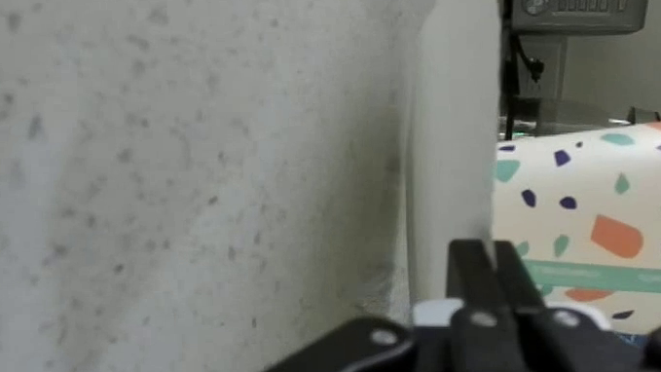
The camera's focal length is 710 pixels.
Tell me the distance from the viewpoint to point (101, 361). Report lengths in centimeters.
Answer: 11.9 cm.
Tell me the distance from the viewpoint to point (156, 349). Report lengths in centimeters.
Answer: 13.7 cm.
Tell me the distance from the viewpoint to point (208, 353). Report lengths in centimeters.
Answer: 16.1 cm.
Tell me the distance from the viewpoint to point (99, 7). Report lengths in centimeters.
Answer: 10.8 cm.
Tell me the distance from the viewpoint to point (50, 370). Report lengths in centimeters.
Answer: 10.6 cm.
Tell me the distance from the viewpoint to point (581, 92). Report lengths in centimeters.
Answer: 132.6 cm.
